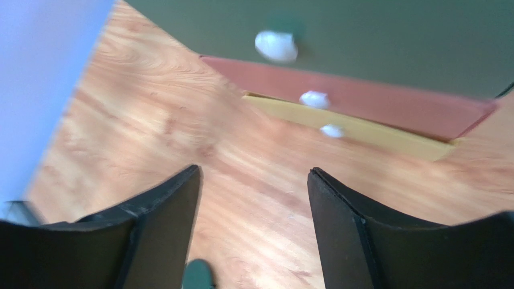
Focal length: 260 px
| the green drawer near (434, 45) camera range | 92 millimeters |
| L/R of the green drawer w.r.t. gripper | right |
